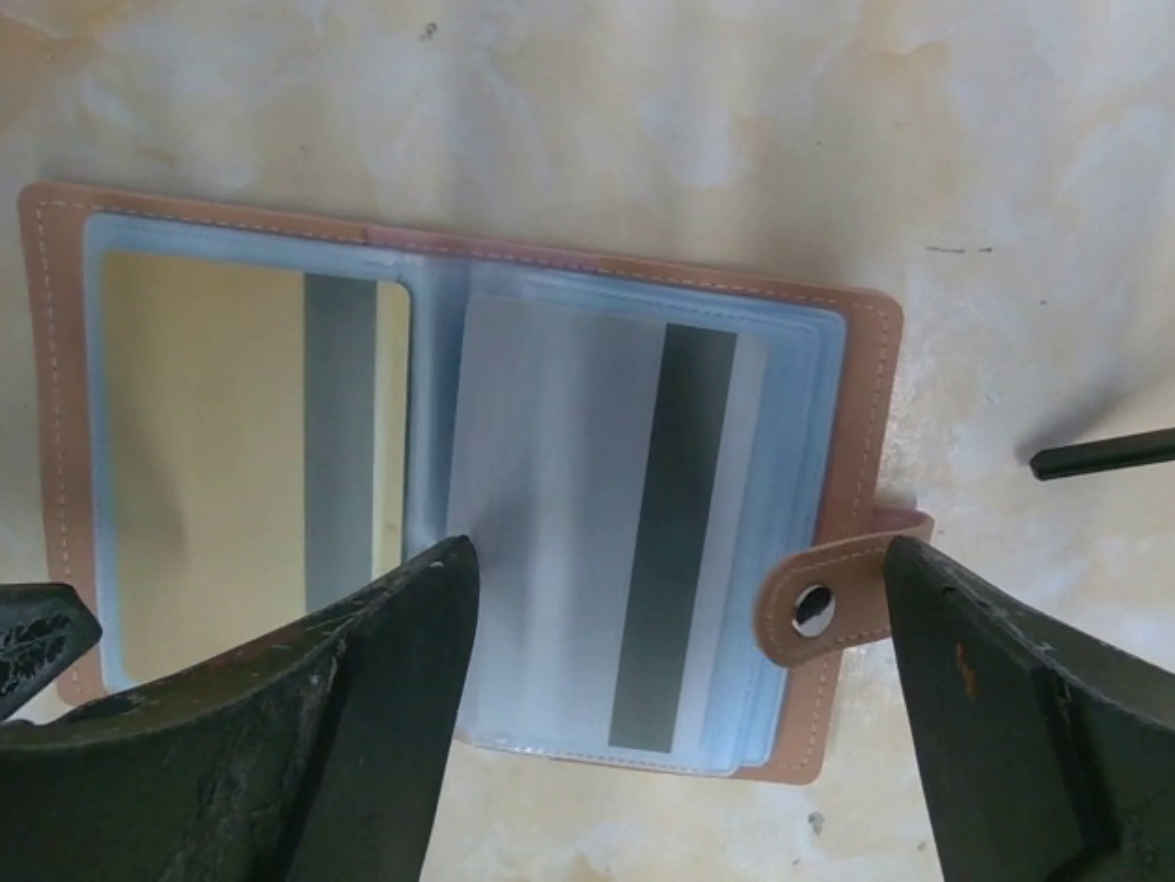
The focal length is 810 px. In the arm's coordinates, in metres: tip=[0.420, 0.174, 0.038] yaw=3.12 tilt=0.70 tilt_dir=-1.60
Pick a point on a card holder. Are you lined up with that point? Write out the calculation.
Card holder: pixel (601, 411)
Where the gripper would land, going straight down: (682, 533)
Gap right in the picture ≈ -0.017 m
Gap up in the picture ≈ 0.025 m
Picture right, in the arm's axes = (cos(yaw), sin(yaw)) = (cos(3.12), sin(3.12)) = (-1.000, 0.022)
Picture up, in the arm's axes = (-sin(yaw), cos(yaw)) = (-0.022, -1.000)
Move = gap right · picture right + gap up · picture up = -0.017 · (-1.000, 0.022) + 0.025 · (-0.022, -1.000) = (0.016, -0.025) m
Goal = tip + move = (0.420, 0.174) + (0.016, -0.025) = (0.436, 0.149) m
Length of the move = √(0.016² + (-0.025)²) = 0.030 m
Lined up (within 0.02 m)? 0.030 ≥ 0.02, so no
